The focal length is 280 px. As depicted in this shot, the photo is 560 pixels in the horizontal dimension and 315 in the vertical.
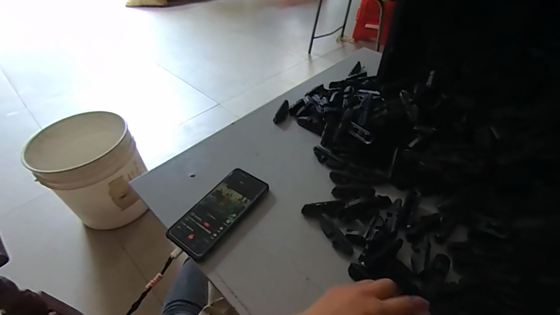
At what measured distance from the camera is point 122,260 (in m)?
1.146

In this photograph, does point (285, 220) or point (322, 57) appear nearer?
point (285, 220)

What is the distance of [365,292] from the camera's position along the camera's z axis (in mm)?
308

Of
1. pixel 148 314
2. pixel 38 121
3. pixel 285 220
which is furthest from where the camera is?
pixel 38 121

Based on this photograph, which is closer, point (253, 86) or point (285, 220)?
point (285, 220)

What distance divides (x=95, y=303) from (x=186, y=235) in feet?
3.339

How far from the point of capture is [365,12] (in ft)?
7.443

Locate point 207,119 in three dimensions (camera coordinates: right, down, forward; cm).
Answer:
(-42.6, -22.1, 166.8)

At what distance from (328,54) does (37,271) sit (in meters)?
2.155

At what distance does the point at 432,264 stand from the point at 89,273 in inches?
49.57

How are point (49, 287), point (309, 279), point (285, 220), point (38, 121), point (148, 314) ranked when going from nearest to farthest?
point (309, 279), point (285, 220), point (148, 314), point (49, 287), point (38, 121)

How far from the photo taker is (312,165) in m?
0.553

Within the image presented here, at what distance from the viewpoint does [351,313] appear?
291 millimetres

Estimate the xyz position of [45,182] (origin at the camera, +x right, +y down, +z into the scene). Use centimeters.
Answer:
(-74.0, 7.9, 90.1)

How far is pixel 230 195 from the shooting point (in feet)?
1.598

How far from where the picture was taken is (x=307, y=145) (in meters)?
0.597

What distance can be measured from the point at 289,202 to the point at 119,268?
100.3cm

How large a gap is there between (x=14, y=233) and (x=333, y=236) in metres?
1.227

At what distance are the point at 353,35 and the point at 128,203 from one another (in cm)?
215.4

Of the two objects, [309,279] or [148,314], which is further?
[148,314]

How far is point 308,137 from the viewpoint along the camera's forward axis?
24.27 inches

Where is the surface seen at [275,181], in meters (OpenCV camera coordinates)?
(-0.008, 0.045, 0.520)

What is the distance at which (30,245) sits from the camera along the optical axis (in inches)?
41.28
